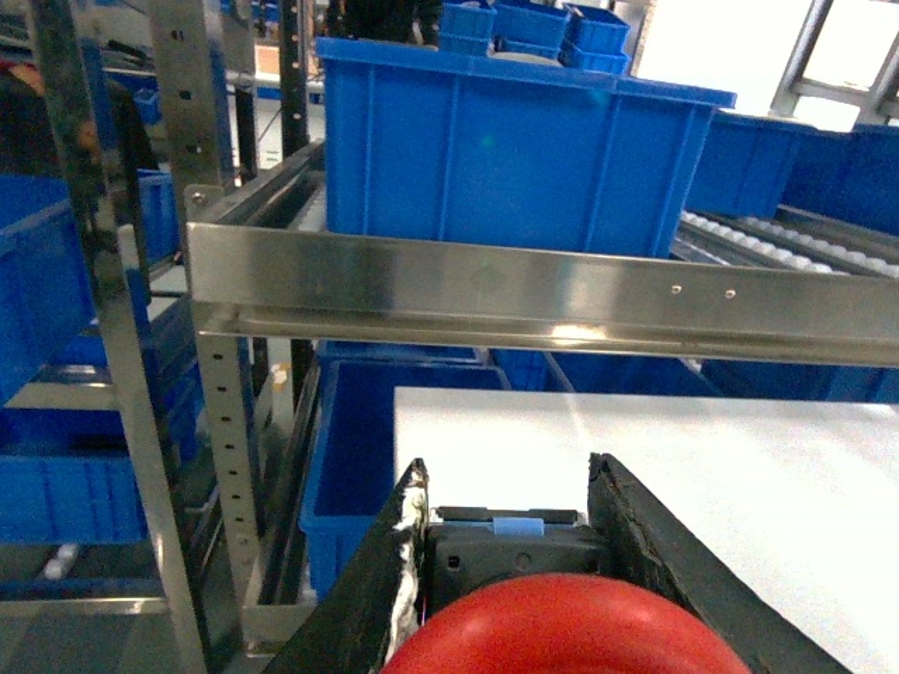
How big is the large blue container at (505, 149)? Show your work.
True span ≈ 31.6 cm
Endpoints: (328, 135), (694, 165)
Span in pixels = sqrt((694 - 328)^2 + (165 - 135)^2) = 367 px
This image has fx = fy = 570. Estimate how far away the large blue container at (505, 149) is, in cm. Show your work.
Depth = focal length * true span / span in pixels = 570 * 31.6 / 367 = 49.1 cm
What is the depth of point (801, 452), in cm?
61.5
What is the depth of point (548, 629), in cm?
6.2
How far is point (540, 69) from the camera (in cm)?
43.9
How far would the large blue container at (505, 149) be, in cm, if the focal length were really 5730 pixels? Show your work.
Depth = focal length * true span / span in pixels = 5730 * 31.6 / 367 = 493.4 cm
